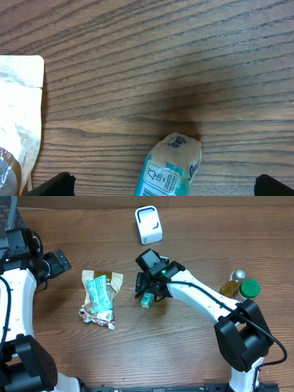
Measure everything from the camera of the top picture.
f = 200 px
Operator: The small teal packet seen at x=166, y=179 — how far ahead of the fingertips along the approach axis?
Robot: approximately 5 mm
